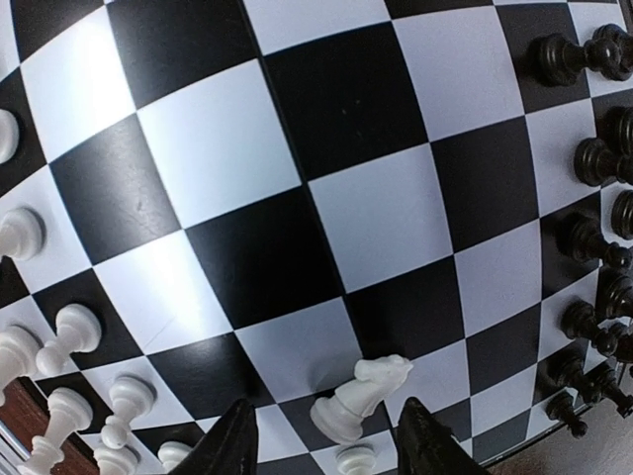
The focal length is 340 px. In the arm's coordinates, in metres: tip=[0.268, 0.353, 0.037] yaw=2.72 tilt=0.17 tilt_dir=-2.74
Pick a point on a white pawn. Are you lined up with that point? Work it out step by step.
White pawn: pixel (77, 324)
Going straight down, the gripper lands at: (327, 414)
Offset right in the picture ≈ -0.072 m
Offset up in the picture ≈ 0.033 m
Picture right, in the arm's axes = (cos(yaw), sin(yaw)) = (cos(2.72), sin(2.72)) = (-0.912, 0.409)
Picture up, in the arm's axes = (-sin(yaw), cos(yaw)) = (-0.409, -0.912)
Move = offset right × picture right + offset up × picture up = -0.072 × (-0.912, 0.409) + 0.033 × (-0.409, -0.912) = (0.052, -0.060) m
New position = tip + move = (0.268, 0.353) + (0.052, -0.060) = (0.320, 0.293) m
Distance to move = √(0.052² + (-0.060)²) = 0.079 m
Lined up (within 0.02 m)? 0.079 ≥ 0.02, so no
